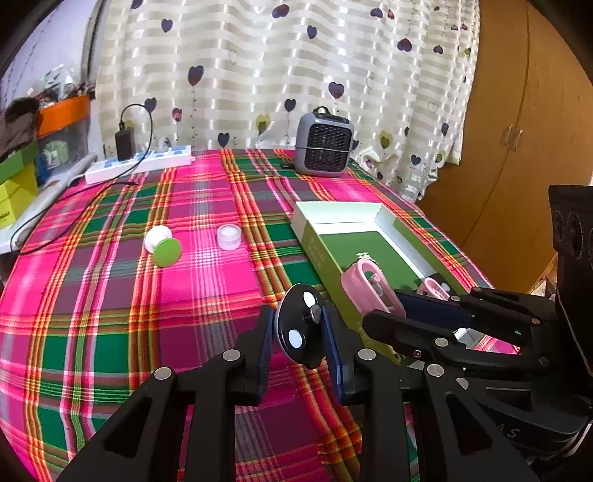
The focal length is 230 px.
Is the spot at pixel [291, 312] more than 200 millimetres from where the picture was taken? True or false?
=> False
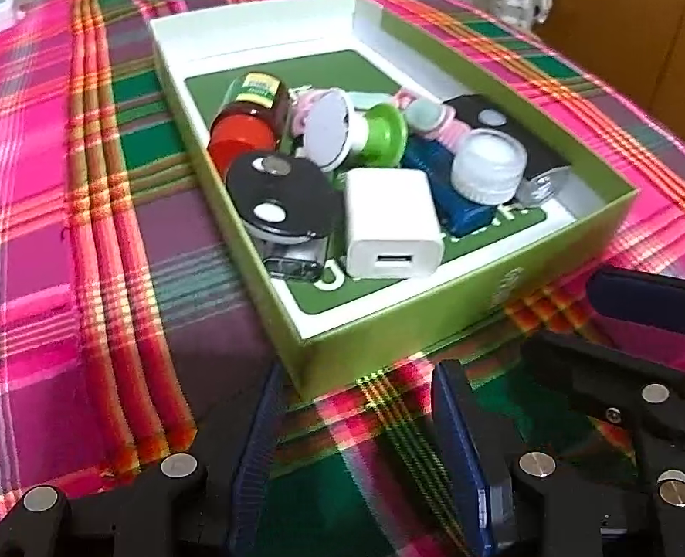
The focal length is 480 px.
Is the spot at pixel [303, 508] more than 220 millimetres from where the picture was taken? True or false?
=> False
